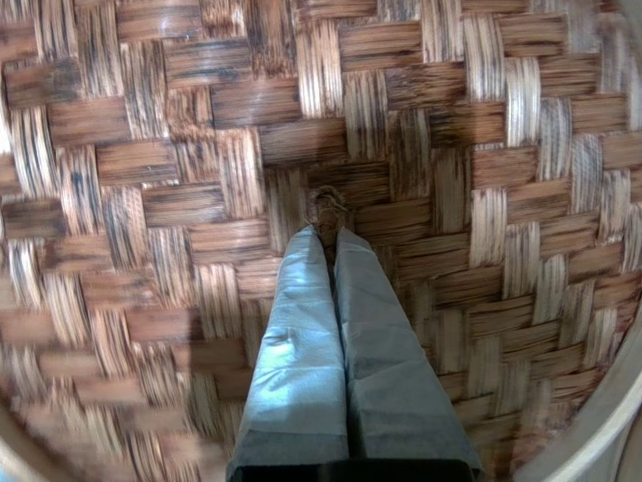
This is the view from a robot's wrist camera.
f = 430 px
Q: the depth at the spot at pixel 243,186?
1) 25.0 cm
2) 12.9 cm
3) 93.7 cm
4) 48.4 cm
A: 2
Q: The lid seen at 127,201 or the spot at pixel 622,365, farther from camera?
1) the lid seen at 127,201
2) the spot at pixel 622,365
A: 2
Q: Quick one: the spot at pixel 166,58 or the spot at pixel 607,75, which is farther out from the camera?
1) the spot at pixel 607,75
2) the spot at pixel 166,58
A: 1
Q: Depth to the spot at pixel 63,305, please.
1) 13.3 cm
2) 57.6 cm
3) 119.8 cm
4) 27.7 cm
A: 1
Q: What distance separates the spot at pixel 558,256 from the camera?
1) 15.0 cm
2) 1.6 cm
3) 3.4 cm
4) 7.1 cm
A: 1
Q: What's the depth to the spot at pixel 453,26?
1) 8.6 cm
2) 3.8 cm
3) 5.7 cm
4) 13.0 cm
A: 4
